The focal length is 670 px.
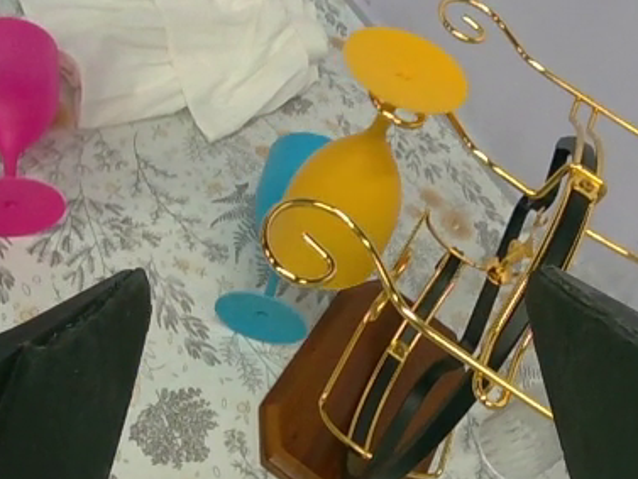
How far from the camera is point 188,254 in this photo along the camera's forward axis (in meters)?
0.575

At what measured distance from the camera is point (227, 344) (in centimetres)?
54.0

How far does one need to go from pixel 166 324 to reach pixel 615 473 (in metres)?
0.457

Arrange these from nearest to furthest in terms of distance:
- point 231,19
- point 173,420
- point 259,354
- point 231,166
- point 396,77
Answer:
point 396,77, point 173,420, point 259,354, point 231,166, point 231,19

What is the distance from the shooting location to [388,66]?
320 mm

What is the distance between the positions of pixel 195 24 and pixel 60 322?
62.8 centimetres

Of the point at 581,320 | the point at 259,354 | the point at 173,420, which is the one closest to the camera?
the point at 581,320

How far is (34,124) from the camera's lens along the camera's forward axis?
1.738 feet

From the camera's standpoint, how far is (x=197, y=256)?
1.897ft

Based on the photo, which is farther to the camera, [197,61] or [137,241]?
[197,61]

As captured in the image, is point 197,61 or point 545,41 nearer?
point 197,61

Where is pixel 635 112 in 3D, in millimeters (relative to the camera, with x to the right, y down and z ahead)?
(339, -136, 687)

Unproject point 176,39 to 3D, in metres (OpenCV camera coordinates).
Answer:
(-0.145, -0.204, 0.667)

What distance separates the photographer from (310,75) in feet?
2.481

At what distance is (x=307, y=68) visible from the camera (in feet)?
2.420

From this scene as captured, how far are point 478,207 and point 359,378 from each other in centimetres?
30.7

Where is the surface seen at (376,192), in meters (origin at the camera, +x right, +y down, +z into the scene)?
(0.035, -0.029, 0.395)

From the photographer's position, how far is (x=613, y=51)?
26.99 inches

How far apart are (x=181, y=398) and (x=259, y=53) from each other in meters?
0.388

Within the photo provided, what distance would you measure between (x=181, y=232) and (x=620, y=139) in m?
0.478

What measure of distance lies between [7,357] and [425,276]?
0.594 metres

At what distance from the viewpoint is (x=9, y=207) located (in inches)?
19.41

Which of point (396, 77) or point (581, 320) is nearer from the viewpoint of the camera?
point (581, 320)
